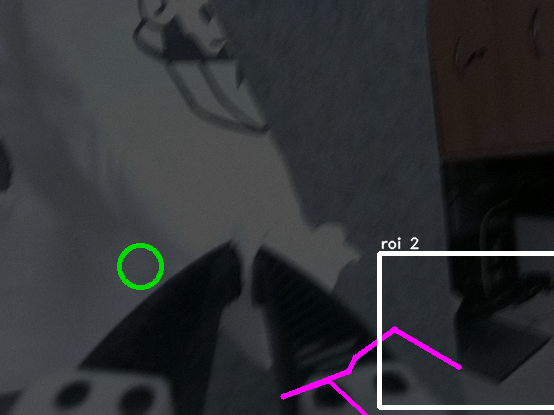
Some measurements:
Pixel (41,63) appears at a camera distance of 20.7 centimeters.
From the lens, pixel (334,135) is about 32.2 centimeters away.
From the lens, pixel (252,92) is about 28.7 centimeters away.
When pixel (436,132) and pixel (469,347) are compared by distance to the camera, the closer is pixel (436,132).
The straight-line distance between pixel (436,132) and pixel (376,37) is 10.8 centimeters.
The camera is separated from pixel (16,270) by 22.2 centimeters.
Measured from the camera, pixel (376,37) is 34.4 centimeters away.
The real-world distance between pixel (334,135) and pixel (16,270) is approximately 23.9 centimeters.
